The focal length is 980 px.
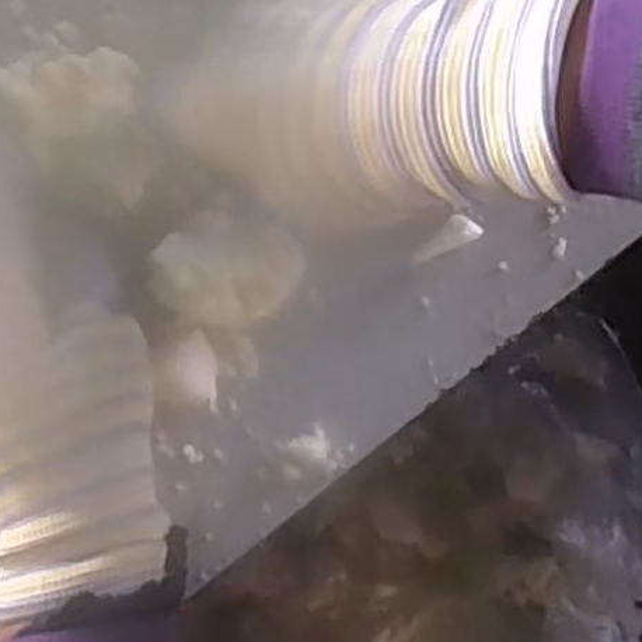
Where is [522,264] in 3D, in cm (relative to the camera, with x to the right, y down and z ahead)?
(6.8, -1.9, 33.2)

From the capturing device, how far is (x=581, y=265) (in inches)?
13.08

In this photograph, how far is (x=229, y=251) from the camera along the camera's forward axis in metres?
0.315

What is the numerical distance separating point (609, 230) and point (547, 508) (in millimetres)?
291

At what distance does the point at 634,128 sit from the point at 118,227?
0.169 metres

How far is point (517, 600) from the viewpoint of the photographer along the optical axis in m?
0.614

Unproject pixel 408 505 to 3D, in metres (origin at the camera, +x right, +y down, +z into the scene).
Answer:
(0.055, 0.116, 0.612)

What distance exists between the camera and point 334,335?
336mm

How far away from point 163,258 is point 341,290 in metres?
0.063

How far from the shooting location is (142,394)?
0.983 feet

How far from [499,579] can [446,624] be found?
0.145 ft

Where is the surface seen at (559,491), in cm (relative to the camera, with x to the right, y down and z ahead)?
(14.1, 10.1, 57.7)

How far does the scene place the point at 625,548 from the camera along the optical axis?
533 mm

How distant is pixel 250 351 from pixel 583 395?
1.053 feet

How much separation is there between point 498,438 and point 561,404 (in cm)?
4.3

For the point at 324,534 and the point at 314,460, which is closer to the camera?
the point at 314,460

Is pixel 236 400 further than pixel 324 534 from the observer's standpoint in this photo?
No

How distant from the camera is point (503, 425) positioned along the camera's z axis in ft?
1.940

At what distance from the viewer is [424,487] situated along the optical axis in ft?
2.001

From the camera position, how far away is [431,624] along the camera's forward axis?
0.618 meters
